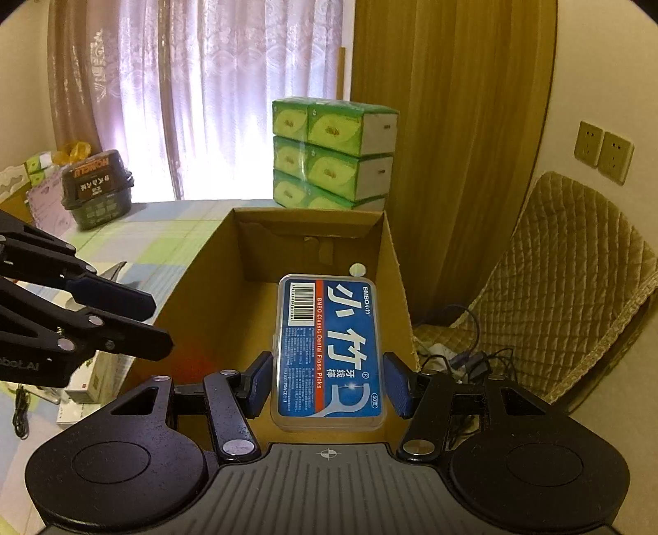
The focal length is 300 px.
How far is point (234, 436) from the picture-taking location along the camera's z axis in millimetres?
61

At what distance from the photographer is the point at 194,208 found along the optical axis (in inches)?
27.71

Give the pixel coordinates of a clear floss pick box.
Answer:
(329, 350)

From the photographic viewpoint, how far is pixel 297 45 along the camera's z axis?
43.86 inches

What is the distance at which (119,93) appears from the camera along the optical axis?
3.791 feet

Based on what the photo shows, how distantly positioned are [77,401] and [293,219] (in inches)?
14.58

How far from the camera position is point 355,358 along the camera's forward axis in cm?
13.6

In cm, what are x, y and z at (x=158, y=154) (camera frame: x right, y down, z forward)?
(-92.3, -70.9, 139.1)

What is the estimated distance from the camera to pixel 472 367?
656 millimetres

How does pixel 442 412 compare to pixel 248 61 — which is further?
pixel 248 61

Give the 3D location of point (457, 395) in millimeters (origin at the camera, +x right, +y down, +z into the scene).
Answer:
(39, 33, 82)

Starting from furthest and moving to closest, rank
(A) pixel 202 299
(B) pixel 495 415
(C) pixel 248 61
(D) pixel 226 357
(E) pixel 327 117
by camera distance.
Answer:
1. (C) pixel 248 61
2. (E) pixel 327 117
3. (D) pixel 226 357
4. (A) pixel 202 299
5. (B) pixel 495 415

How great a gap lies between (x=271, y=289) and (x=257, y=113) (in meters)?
1.252

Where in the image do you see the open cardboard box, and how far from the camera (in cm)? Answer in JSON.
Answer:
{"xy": [397, 288], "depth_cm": 28.9}

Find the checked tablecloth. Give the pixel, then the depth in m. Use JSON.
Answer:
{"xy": [164, 243], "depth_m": 0.579}

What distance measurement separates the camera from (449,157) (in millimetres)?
658

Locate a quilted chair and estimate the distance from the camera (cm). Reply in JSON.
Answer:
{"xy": [575, 284], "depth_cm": 44.7}

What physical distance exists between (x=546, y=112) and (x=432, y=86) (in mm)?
330

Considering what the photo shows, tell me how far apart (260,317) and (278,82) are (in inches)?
51.46

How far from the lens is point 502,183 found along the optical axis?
27.06 inches

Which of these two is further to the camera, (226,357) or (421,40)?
(421,40)
